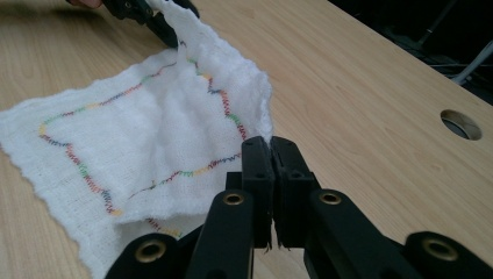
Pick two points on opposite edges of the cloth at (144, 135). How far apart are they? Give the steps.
True size ≈ 17.4 cm
Edge pixels: (48, 206), (248, 60)
Size in the image = √((248 - 48)² + (206 - 60)²) = 248 px
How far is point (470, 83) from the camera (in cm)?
164.8
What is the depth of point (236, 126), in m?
0.16
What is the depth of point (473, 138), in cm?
30.6
